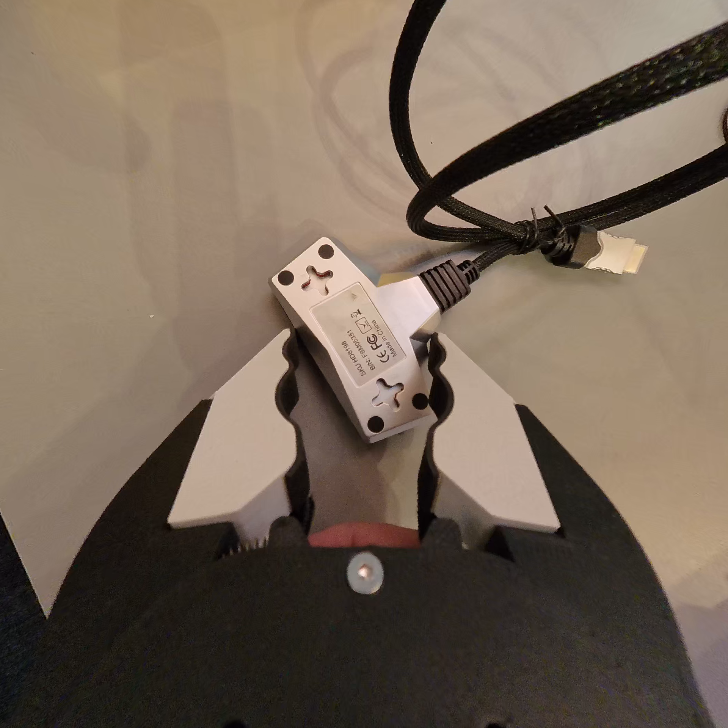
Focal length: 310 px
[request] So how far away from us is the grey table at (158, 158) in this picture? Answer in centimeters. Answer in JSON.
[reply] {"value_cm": 15.5}
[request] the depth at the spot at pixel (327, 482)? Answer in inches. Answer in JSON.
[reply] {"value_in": 5.8}
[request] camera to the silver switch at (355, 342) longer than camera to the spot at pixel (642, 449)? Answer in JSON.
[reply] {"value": false}
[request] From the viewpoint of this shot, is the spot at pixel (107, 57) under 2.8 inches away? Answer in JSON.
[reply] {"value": false}
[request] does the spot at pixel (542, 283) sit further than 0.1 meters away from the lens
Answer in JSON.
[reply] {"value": true}
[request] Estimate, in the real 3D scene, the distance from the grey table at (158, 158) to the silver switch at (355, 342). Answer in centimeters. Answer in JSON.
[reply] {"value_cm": 13.9}
